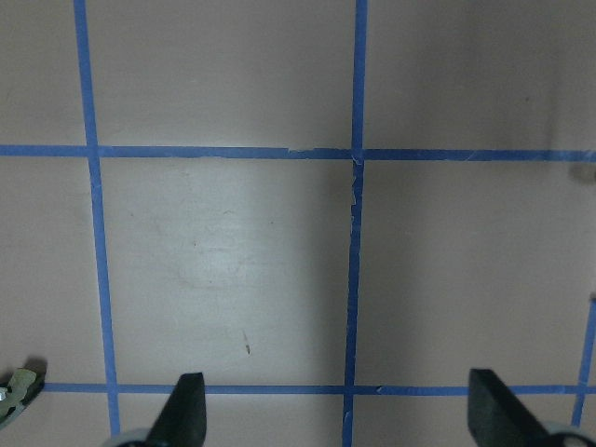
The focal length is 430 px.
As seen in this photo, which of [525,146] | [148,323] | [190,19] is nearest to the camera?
[190,19]

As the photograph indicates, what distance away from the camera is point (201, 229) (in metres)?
0.406

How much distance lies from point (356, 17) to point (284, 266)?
0.758 ft

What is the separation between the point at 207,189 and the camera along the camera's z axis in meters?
0.398

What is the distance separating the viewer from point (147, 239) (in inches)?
16.03

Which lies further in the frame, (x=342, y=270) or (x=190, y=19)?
(x=342, y=270)

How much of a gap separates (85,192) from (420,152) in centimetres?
30.9

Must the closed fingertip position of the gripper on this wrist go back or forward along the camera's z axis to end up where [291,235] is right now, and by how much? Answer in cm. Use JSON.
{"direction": "forward", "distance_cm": 24.8}

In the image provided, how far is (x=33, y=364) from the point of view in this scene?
43.3 cm

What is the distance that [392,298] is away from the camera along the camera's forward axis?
42.3cm

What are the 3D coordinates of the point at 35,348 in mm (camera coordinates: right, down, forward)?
(-264, 123, 429)

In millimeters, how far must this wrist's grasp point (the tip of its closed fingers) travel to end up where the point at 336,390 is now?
305

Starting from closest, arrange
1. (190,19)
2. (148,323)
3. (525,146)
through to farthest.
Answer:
1. (190,19)
2. (525,146)
3. (148,323)

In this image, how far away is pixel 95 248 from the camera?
408mm

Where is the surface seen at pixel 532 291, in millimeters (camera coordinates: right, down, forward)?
(227, 65, 423)

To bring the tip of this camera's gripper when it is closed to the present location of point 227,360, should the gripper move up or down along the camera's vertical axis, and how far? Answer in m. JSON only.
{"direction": "down", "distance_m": 0.079}

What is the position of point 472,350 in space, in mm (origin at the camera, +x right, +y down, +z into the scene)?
(173, 126, 435)

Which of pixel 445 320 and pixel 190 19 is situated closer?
pixel 190 19

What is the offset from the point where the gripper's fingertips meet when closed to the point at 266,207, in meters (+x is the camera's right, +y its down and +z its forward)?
(-0.044, -0.074, 0.242)

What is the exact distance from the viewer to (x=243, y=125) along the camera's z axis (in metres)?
0.386

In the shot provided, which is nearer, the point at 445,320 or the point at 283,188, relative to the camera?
the point at 283,188

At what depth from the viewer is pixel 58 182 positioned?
39.5cm

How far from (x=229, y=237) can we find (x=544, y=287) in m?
0.310

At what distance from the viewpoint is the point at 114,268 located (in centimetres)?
41.3

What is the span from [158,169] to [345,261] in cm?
19.3

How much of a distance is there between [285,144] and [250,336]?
0.627ft

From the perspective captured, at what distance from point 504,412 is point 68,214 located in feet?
1.302
